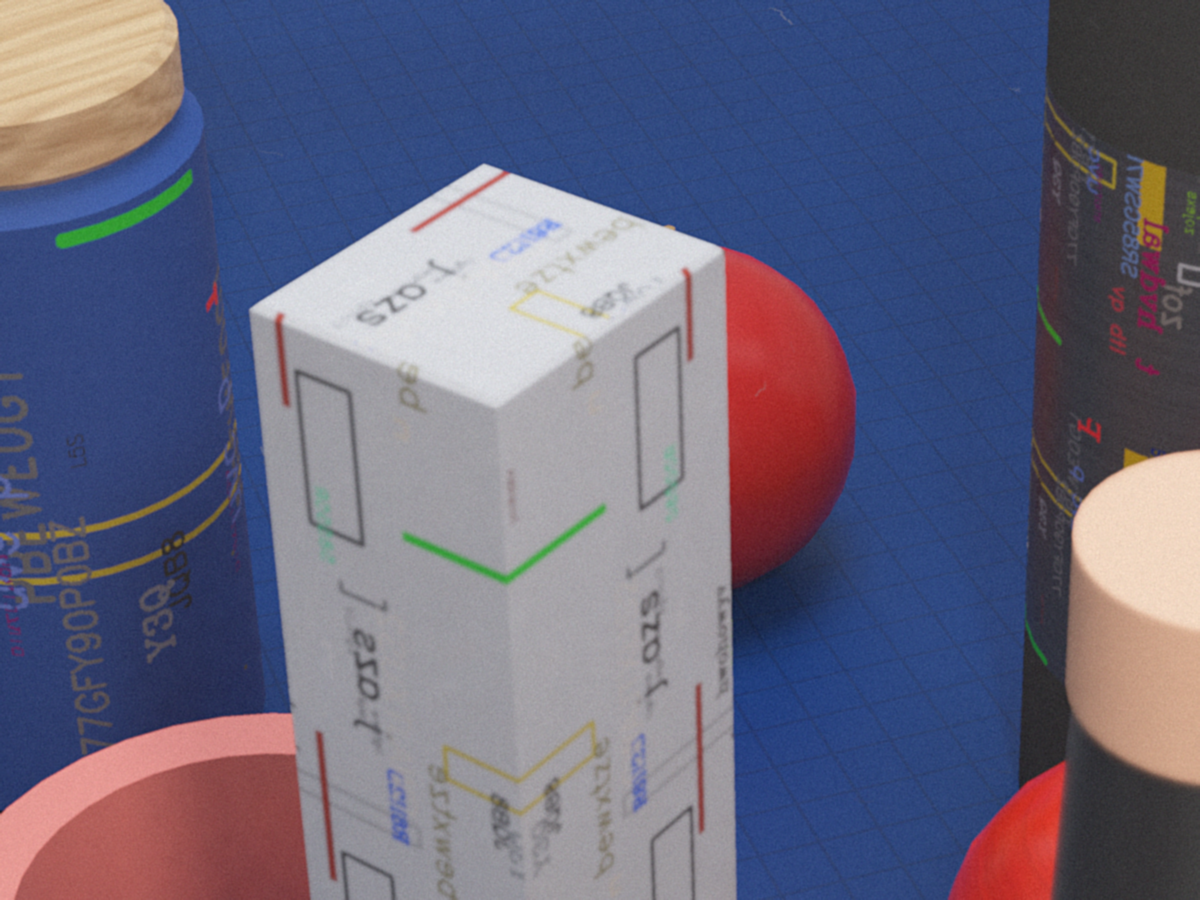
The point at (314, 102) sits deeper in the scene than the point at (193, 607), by 0.265 m.
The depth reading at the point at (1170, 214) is 0.549 m.
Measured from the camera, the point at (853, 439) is 0.697 m away.
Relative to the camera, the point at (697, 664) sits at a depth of 0.445 m.
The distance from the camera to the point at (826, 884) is 0.634 m.
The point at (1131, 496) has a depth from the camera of 0.324 m.
